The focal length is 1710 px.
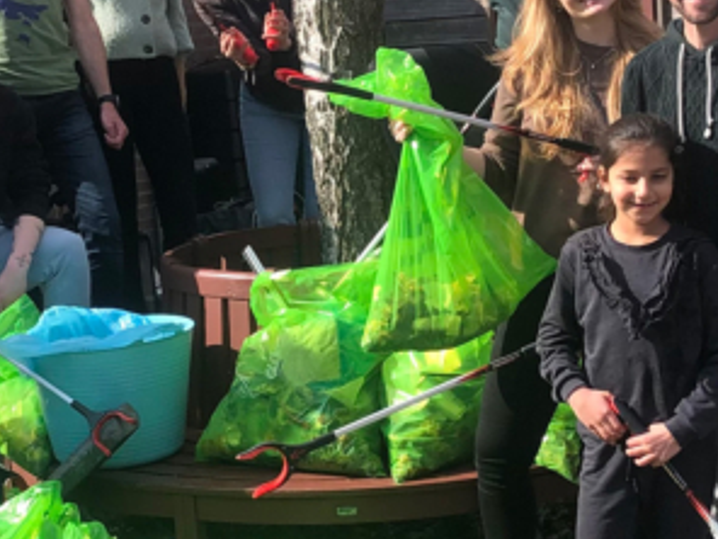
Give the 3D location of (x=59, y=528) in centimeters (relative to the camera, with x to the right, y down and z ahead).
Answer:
(-72, 62, 410)

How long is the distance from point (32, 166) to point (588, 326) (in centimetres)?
205

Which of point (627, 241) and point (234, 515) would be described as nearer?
point (627, 241)

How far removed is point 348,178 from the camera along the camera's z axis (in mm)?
5390

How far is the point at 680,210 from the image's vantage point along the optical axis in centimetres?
377

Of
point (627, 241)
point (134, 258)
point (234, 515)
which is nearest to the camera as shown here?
point (627, 241)

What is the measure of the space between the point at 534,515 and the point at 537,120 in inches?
39.3

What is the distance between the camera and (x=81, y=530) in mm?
4067

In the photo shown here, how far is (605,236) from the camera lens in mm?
3755

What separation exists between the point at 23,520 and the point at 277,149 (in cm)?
248

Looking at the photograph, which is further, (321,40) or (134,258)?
(134,258)

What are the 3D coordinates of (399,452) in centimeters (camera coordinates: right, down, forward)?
(10, 47, 442)

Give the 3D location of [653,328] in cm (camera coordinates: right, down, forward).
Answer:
(62, 12, 361)

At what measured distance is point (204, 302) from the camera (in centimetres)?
502

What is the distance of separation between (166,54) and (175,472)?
227 centimetres

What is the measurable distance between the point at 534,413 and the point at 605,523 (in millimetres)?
545

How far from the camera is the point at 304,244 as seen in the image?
598cm

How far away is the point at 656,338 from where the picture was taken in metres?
3.62

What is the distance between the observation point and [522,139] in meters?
4.20

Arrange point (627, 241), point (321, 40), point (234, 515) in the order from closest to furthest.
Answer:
point (627, 241), point (234, 515), point (321, 40)

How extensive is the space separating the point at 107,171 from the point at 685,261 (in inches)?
112

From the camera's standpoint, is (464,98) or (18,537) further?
(464,98)

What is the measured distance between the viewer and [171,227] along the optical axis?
6.50m
